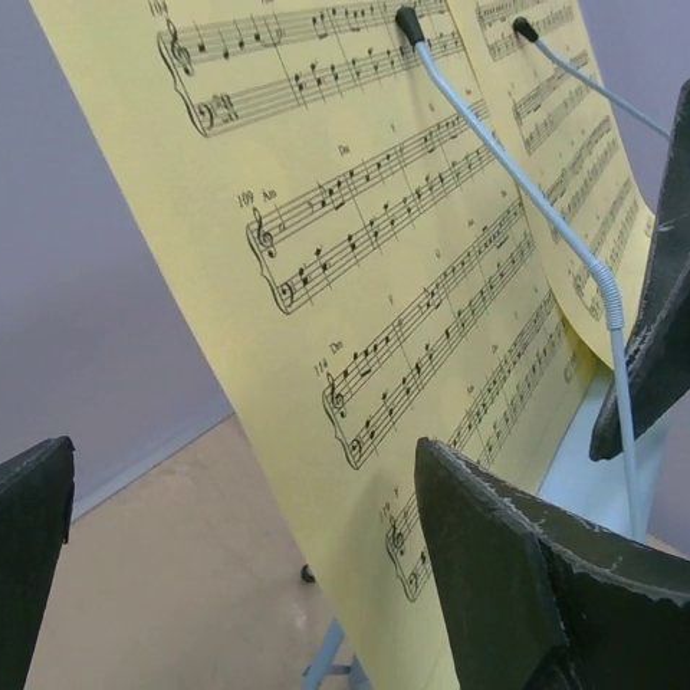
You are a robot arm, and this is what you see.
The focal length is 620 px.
(1) What's the left-right separation from the fingertips to the sheet located at [331, 212]?
Solution: 2.3 cm to the right.
(2) I want to know how far the sheet located at [331, 212] is from the camera.
Solution: 16.3 cm.
